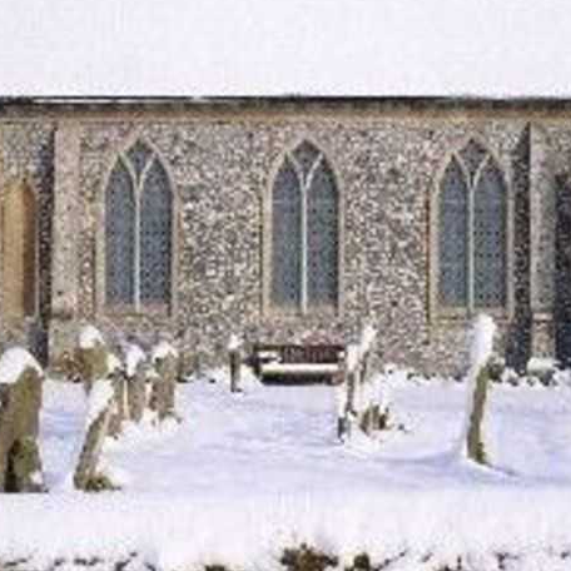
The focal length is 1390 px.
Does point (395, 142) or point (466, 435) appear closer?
point (466, 435)

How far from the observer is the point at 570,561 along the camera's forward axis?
989 cm

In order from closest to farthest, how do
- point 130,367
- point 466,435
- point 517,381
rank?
point 466,435 < point 130,367 < point 517,381

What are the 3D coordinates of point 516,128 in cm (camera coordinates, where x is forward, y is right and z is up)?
(2760, 464, 315)

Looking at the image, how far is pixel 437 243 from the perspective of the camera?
2782cm

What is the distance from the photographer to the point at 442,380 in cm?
2730

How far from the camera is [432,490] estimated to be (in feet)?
35.3

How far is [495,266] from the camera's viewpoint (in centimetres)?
2784

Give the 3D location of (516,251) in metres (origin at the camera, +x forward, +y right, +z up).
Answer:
(27.67, 4.64, 0.69)

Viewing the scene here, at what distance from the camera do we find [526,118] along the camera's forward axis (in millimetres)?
27477

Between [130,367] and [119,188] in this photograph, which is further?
[119,188]

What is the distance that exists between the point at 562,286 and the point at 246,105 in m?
7.28

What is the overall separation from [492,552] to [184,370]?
705 inches

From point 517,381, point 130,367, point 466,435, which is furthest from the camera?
point 517,381

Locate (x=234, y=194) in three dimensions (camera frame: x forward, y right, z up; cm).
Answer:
(2810, -103, 184)

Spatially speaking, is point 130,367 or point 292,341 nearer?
point 130,367

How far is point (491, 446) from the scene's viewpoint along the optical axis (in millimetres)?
16982

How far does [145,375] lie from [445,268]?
1025 cm

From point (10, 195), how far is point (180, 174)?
3560 millimetres

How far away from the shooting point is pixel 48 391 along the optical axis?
80.8 ft

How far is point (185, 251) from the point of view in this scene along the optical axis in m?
28.1

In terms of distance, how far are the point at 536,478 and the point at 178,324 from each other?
14.7 meters

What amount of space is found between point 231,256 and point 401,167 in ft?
12.7
